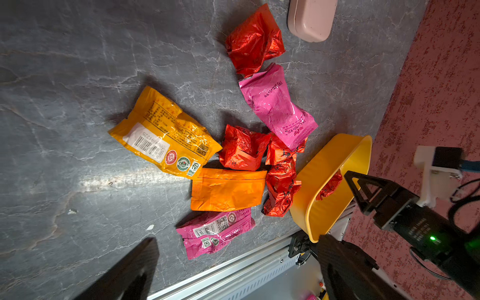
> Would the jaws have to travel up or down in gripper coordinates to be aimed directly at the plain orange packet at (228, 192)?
Down.
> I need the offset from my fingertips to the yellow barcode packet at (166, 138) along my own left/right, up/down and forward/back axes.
Left: 2.7 inches, up: 0.9 inches, forward: 3.4 inches.
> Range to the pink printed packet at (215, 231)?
9.2 inches.
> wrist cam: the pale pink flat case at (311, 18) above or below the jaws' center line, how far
Up: 5.2 inches.
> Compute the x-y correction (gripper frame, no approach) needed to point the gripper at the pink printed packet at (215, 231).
Left: 1.2 inches, down: 4.5 inches.
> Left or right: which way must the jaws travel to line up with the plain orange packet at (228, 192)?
Left.
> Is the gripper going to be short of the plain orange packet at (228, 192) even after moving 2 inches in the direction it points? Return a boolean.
True
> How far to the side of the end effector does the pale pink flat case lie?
Right: 3.9 inches.
